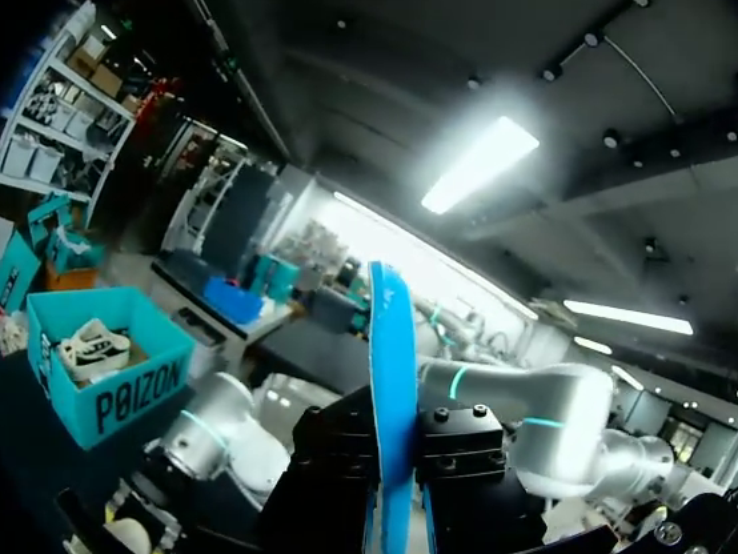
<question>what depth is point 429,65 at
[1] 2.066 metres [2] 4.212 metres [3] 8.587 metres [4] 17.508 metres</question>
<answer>1</answer>
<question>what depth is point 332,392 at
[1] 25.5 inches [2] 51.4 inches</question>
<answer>2</answer>
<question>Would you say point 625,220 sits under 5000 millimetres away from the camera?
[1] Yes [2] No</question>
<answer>1</answer>
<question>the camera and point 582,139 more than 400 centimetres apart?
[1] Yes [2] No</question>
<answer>2</answer>
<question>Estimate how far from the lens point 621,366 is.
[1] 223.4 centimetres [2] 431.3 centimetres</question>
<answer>2</answer>
